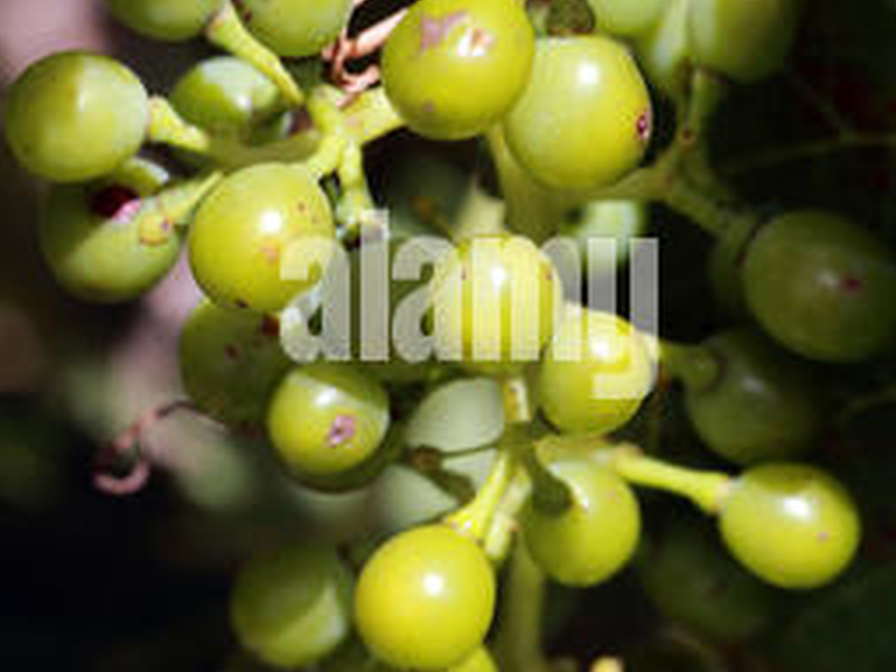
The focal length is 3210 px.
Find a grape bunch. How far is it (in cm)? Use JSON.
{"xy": [491, 365], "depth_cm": 29.7}
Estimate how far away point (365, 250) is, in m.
0.302
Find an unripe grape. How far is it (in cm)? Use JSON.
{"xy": [824, 285], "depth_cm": 31.7}
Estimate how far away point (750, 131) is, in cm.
34.2
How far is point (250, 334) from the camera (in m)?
0.317
